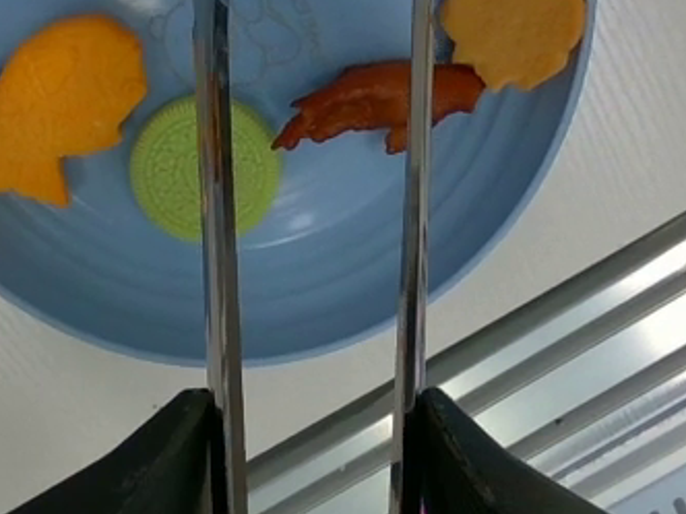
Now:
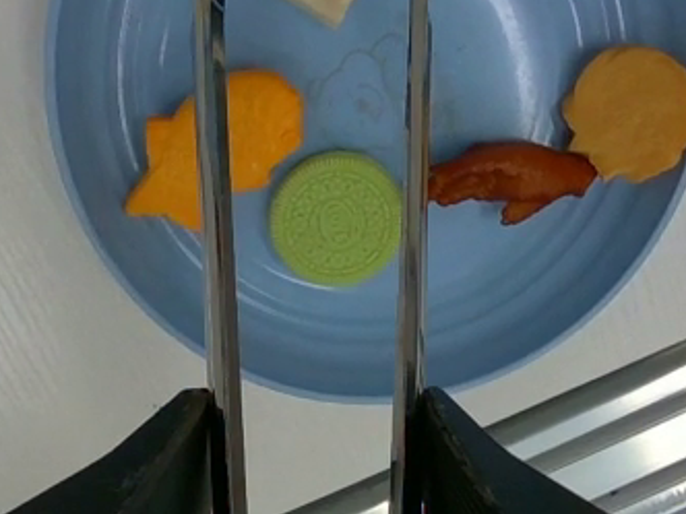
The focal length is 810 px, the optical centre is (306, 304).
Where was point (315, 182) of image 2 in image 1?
[172, 133]
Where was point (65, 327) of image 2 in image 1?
out of view
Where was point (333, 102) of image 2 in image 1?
[180, 40]
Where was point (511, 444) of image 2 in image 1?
[439, 384]
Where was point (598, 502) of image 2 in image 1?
[541, 432]
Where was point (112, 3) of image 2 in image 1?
out of view
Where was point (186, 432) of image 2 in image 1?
on the gripper
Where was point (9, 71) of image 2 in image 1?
out of view
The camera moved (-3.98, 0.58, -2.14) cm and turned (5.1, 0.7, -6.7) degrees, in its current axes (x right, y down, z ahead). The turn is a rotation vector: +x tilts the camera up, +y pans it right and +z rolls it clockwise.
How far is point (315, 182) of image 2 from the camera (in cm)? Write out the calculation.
Same point in image 1: (172, 133)
Lens distortion: small
With the camera's turn undone = (172, 133) rotated by (-5.1, -0.7, 6.7) degrees = (180, 192)
Parallax in x = 180 − 315 = -135 px
Pixels from centre = 180 − 306 = -126 px
Depth = (focal length × move right − pixels from centre × move ahead) ÷ parallax = (810 × (-3.98) − (-126) × (-2.14)) ÷ (-135) = (-3223.8 − 269.64) ÷ (-135) = -3493.44 ÷ (-135) = 25.9 cm
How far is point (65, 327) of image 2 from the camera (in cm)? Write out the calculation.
Same point in image 1: out of view, so can't triangulate
Depth ≈ 28.0 cm
